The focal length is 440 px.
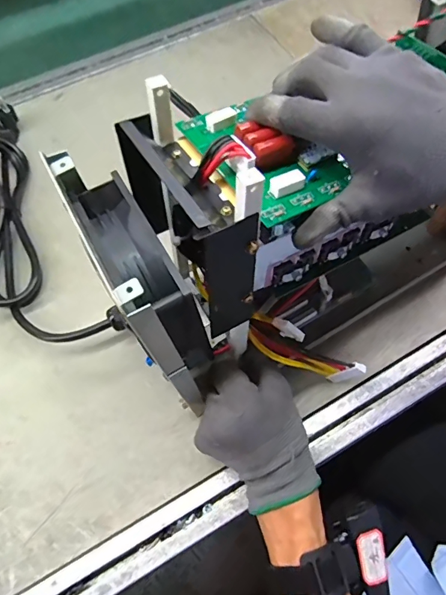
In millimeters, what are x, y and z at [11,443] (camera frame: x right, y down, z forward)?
(-205, 143, 445)

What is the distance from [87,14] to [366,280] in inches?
27.48

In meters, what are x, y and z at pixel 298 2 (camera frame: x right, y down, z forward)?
(0.130, -0.498, 0.719)

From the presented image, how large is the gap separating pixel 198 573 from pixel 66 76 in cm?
104.6

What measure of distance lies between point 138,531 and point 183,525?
40 mm

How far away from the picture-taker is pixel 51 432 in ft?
1.46

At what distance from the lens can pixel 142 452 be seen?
43.1cm

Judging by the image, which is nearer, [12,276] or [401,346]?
[401,346]

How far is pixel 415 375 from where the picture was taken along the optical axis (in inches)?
17.27

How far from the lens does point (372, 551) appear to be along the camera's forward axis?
1.155ft

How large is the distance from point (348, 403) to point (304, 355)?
0.247 feet

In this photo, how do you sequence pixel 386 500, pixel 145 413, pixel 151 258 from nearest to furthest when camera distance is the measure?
pixel 151 258, pixel 145 413, pixel 386 500

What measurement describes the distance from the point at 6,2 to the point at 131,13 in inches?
9.33

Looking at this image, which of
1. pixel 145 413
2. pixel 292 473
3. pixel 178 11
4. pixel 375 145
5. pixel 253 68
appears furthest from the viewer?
pixel 178 11

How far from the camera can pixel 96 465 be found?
1.404 ft

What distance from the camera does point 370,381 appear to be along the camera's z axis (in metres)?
0.43

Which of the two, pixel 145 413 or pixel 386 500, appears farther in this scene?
pixel 386 500

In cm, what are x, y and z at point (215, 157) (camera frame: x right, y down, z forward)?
(-0.4, -9.0, 27.9)

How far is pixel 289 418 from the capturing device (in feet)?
1.21

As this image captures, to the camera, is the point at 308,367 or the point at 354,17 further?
the point at 354,17

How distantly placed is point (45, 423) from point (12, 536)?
9.9 centimetres

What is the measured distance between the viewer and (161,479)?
0.42m

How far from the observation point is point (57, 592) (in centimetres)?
38.9
